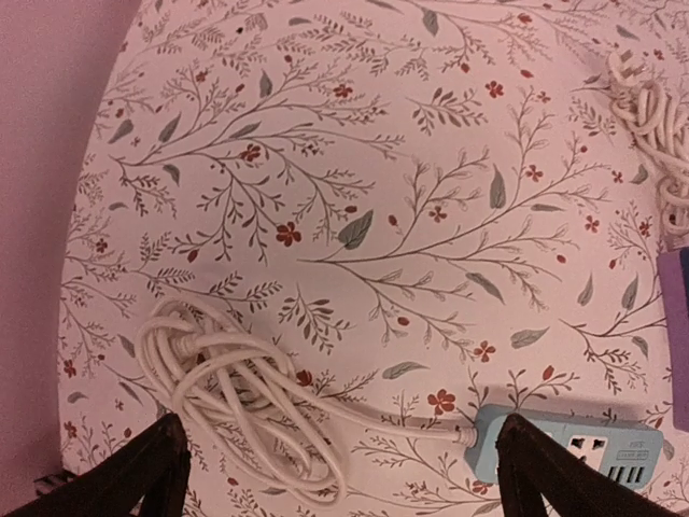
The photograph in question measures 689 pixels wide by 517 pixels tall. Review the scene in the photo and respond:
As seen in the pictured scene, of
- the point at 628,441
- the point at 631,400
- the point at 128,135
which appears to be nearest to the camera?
the point at 628,441

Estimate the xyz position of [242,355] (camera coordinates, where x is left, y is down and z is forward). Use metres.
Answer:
(0.060, 0.063, 0.213)

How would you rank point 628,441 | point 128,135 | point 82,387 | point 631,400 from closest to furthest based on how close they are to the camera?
point 628,441
point 631,400
point 82,387
point 128,135

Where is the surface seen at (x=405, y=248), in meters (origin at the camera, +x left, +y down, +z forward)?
(-0.045, -0.003, 0.256)

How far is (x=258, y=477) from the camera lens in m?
0.229

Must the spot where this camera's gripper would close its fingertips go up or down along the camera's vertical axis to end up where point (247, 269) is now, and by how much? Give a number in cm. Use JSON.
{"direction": "up", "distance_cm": 4.0}

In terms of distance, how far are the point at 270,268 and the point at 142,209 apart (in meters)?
0.133

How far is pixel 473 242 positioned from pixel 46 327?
399mm

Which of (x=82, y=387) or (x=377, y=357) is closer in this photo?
(x=377, y=357)

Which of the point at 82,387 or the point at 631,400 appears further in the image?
the point at 82,387

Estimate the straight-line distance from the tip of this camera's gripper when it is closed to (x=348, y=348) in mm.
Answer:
157

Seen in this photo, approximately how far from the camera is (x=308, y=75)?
0.289m

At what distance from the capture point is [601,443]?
18.8 cm

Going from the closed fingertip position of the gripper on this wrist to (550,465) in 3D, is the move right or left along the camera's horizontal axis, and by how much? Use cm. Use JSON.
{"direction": "right", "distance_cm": 4.7}

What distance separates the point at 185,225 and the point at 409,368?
204 mm

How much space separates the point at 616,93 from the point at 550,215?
143 millimetres

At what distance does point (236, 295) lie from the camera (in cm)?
26.4

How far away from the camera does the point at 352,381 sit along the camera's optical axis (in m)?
0.245

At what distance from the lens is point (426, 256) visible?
25.4 centimetres

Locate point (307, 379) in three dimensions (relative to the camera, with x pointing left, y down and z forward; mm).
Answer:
(24, 90, 249)

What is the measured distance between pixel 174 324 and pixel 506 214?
9.58 inches

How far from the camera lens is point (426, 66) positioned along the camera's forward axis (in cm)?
27.9

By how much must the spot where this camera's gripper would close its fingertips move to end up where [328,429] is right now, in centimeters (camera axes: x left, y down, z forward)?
(0.9, 7.3, 14.9)

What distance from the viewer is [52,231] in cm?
29.8

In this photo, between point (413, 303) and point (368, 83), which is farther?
point (368, 83)

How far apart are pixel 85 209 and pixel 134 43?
0.200 metres

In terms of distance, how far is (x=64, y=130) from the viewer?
1.011 feet
